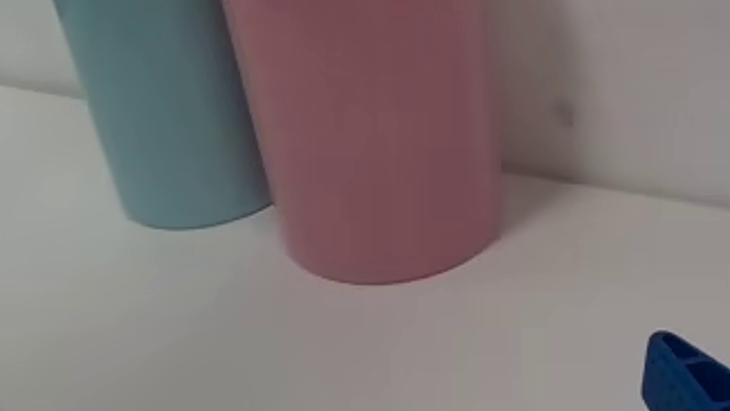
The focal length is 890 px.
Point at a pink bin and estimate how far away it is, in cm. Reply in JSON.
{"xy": [360, 34], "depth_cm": 46.6}
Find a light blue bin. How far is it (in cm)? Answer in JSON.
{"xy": [135, 1], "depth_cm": 55.9}
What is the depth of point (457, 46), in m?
0.487
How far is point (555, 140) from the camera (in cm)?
60.4
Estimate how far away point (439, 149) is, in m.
0.502
